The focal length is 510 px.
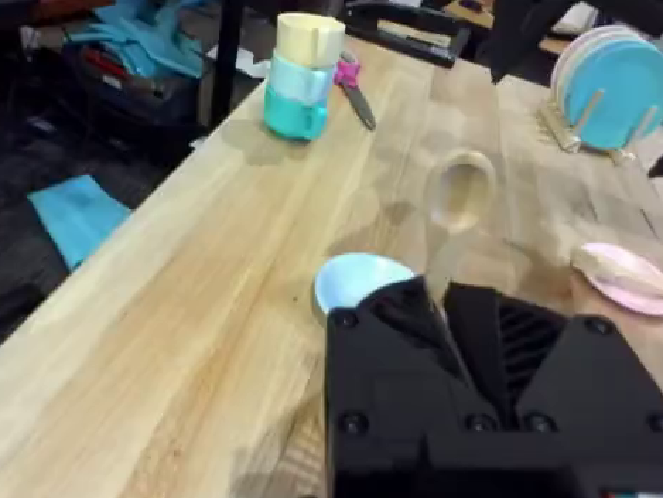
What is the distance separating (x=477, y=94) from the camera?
0.696 metres

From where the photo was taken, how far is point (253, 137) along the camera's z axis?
1.502 feet

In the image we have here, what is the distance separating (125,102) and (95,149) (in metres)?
0.215

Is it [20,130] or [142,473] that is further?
[20,130]

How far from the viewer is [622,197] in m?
0.551

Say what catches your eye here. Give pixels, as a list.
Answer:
- wooden spoon [461,194]

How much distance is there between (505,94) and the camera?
72.3cm

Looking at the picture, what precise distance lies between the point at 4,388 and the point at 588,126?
625mm

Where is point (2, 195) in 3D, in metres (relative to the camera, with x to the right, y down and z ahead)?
(-1.013, -0.163, 1.555)

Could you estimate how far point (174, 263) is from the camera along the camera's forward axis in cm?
31.3

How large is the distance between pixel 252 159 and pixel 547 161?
33.8 cm

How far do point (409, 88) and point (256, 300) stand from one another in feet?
1.431

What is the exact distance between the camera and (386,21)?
0.738m

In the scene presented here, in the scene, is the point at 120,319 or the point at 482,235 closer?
the point at 120,319

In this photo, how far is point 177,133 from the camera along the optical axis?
182.1 centimetres

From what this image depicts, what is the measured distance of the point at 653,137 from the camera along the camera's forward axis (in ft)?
2.413

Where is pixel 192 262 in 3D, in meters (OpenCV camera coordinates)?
(-0.086, 0.008, 0.318)

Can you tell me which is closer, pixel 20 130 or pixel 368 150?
pixel 368 150
